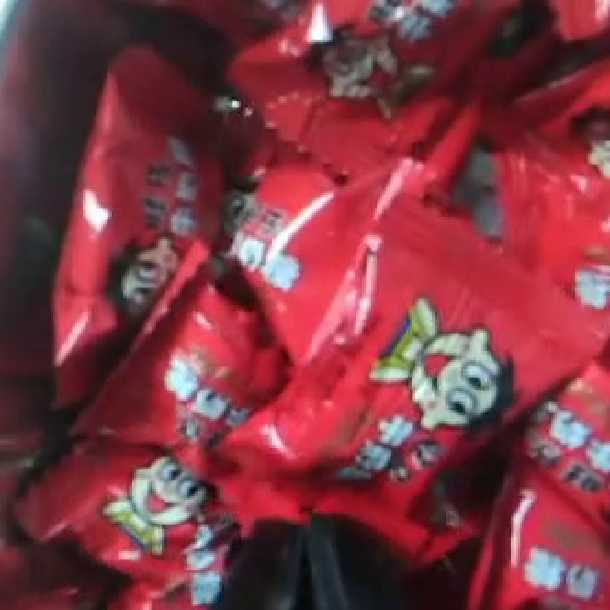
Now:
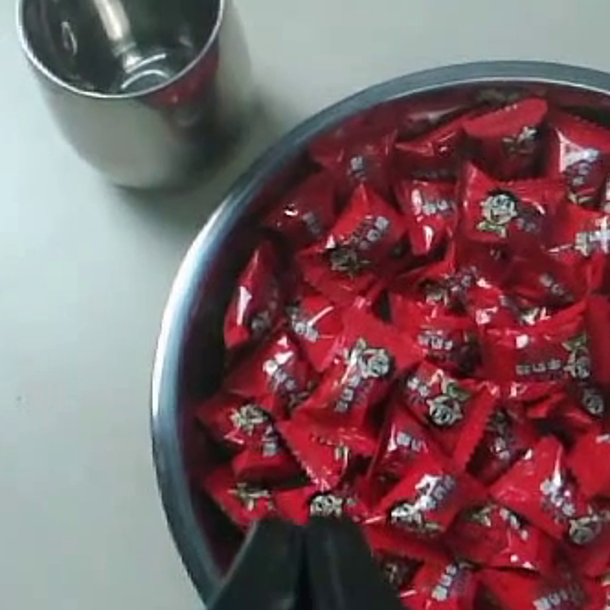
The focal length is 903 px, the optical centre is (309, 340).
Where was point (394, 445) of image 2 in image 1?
[519, 578]
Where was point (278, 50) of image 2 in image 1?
out of view
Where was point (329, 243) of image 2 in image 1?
[317, 28]
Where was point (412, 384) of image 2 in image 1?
[569, 436]
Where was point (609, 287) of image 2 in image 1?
out of view
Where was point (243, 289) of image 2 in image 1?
[89, 197]
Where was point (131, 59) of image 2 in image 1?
out of view
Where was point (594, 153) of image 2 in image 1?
out of view
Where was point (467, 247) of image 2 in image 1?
out of view
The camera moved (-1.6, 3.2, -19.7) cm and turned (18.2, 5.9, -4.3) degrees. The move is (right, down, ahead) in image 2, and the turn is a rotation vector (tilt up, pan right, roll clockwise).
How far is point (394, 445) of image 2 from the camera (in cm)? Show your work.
Match in image 1: (519, 578)
Lens distortion: small
Corrected for the turn = (519, 578) rotated by (-18.2, -5.9, 4.3) degrees = (414, 932)
Disparity in y = 932 - 445 = 487 px
Pixels from centre = 932 - 340 = 592 px
Depth = (focal length * move down - pixels from centre * move ahead) / disparity = (903 * 3.2 - 592 * (-19.7)) / 487 = (2889.6 - (-11662.4)) / 487 = 14552 / 487 = 29.9 cm
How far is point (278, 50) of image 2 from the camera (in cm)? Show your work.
Match in image 1: out of view, so can't triangulate
Estimated depth ≈ 36.4 cm
